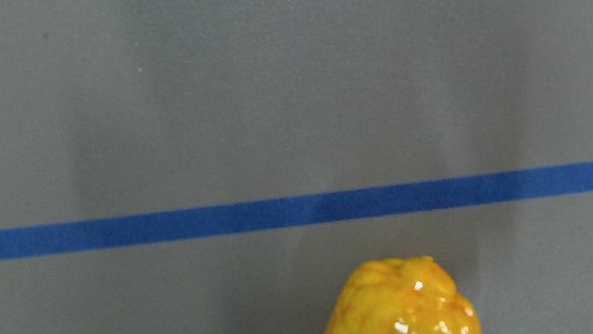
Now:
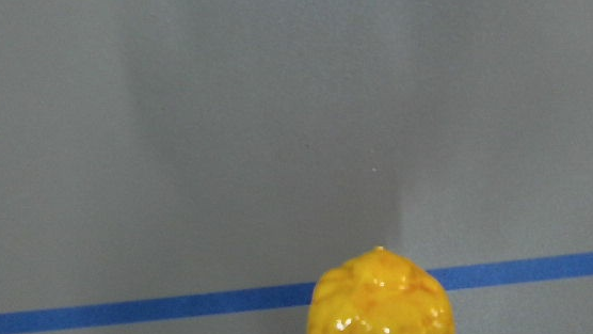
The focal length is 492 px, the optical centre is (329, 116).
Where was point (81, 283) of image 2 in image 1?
out of view
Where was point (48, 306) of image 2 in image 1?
out of view
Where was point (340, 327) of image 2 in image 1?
moved
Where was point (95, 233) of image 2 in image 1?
out of view
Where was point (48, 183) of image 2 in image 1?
out of view
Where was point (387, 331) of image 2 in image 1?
moved
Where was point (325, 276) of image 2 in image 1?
moved
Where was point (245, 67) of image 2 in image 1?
out of view
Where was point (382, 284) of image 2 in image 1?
moved
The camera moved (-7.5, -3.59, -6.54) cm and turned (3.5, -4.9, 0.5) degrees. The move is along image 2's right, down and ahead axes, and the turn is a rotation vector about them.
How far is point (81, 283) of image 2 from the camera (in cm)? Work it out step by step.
Match in image 1: out of view, so can't triangulate
Depth by eye ≈ 23.5 cm
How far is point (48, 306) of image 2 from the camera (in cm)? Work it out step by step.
Match in image 1: out of view, so can't triangulate
Depth by eye ≈ 23.6 cm
